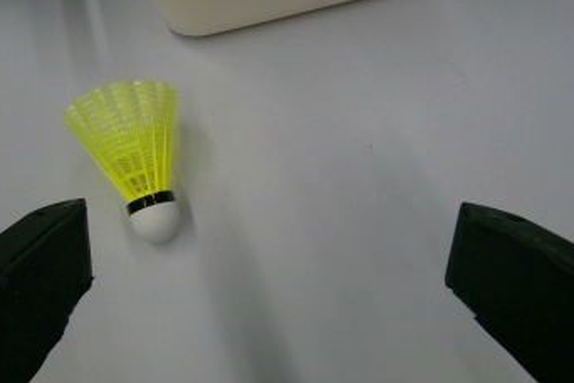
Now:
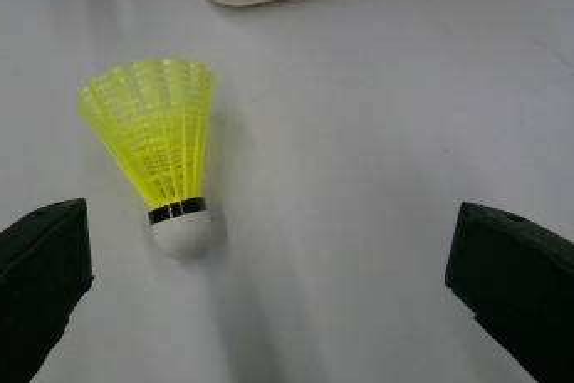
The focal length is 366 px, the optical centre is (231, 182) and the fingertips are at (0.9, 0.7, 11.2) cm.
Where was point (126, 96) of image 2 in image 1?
[106, 110]
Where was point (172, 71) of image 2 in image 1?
[141, 89]
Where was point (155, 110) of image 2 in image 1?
[129, 120]
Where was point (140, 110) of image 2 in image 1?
[117, 121]
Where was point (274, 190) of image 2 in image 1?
[232, 184]
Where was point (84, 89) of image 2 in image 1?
[70, 107]
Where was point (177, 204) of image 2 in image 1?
[150, 196]
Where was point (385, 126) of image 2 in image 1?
[321, 129]
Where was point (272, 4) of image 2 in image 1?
[227, 33]
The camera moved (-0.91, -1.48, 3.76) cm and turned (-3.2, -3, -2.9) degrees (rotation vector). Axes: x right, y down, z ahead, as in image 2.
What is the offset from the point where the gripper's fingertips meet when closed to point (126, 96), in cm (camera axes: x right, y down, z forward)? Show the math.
Same point in image 1: (106, 110)
Lens distortion: small, but the parallax is too slight for a reliable depth
Depth ≈ 14.6 cm
Right of the camera = (x - centre x) × depth / focal length = (126 - 231) × 14.6 / 366 = -4.2 cm
Down from the camera = (y - centre y) × depth / focal length = (96 - 182) × 14.6 / 366 = -3.4 cm
Offset = (right, down, depth) - fingertips = (-4.2, -3.4, 14.6) - (0.9, 0.7, 11.2) = (-5.1, -4.1, 3.4) cm
Would closing now pinch that exact spot? no
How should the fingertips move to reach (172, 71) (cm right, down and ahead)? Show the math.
Same point in image 1: (141, 89)
Lens distortion: small
With the camera's turn undone = (141, 89) rotated by (3.2, 3, 2.9) degrees = (165, 64)
Shift in x = 165 - 172 = -7 px, too small to triangulate
Depth ≈ 14.9 cm
Right of the camera = (x - centre x) × depth / focal length = (172 - 231) × 14.9 / 366 = -2.4 cm
Down from the camera = (y - centre y) × depth / focal length = (71 - 182) × 14.9 / 366 = -4.5 cm
Offset = (right, down, depth) - fingertips = (-2.4, -4.5, 14.9) - (0.9, 0.7, 11.2) = (-3.3, -5.2, 3.7) cm
Would closing now pinch that exact spot? no
